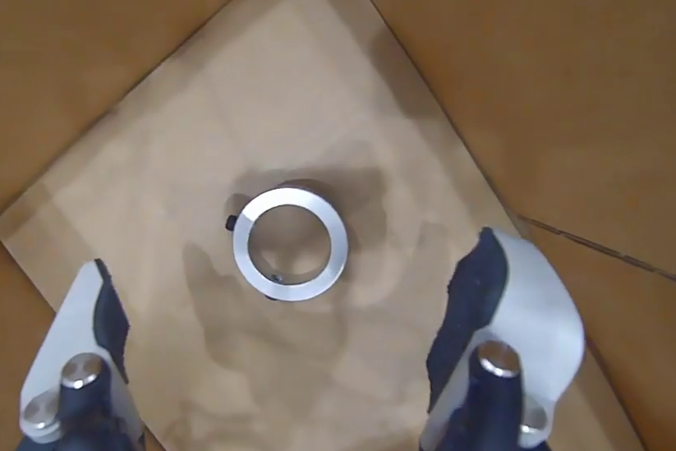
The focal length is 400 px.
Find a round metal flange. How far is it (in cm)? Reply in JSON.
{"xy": [287, 196], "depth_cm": 15.8}
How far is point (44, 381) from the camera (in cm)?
8.4
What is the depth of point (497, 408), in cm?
6.4
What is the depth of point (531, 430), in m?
0.068
